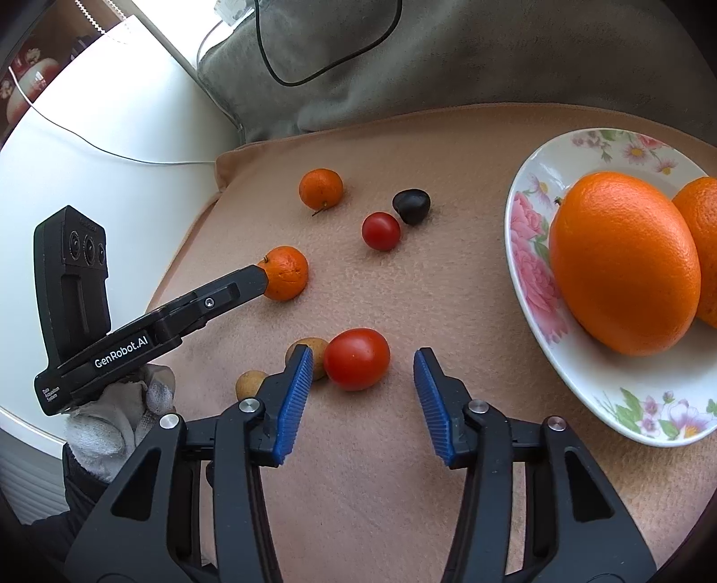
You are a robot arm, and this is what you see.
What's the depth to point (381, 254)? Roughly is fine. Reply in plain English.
About 0.18 meters from the camera.

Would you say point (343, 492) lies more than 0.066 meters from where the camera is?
Yes

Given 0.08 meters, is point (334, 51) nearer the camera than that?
No

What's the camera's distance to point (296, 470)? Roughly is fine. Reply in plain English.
The camera is 0.13 meters from point (296, 470).

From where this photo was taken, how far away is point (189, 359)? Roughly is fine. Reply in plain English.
0.22 meters, roughly.

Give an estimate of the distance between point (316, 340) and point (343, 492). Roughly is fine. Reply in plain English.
Straight line: 0.08 meters.

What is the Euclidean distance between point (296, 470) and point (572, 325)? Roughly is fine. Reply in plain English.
Approximately 0.15 meters.

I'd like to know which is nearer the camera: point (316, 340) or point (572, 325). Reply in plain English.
Point (572, 325), by the look of it.

